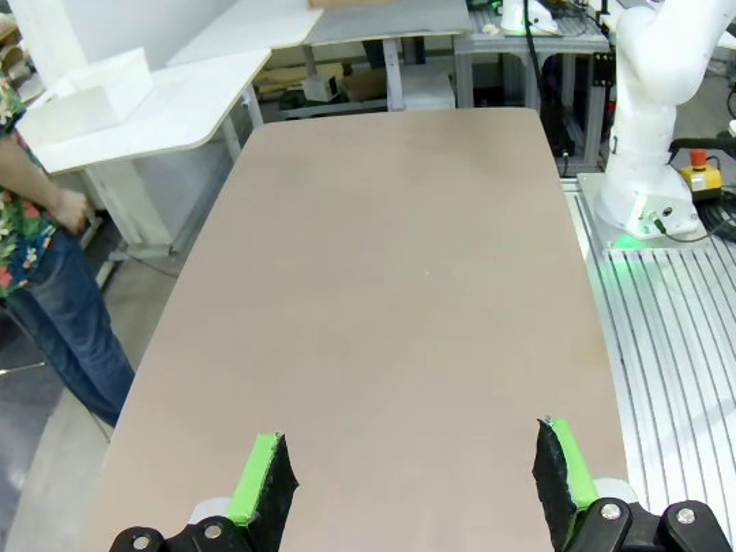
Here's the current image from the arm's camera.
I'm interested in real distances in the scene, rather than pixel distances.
Find the distance between pixel (177, 75) and pixel (105, 269). Roughly is fine. 1.19 m
How long would a straight line from pixel (409, 141) to pixel (694, 364) be? Roughly is fine. 0.64 m
depth check: pixel (694, 364) vs pixel (177, 75), which is farther Pixel (177, 75)
How far is pixel (409, 141) from me, looking through this camera? Roughly is fine. 0.92 m
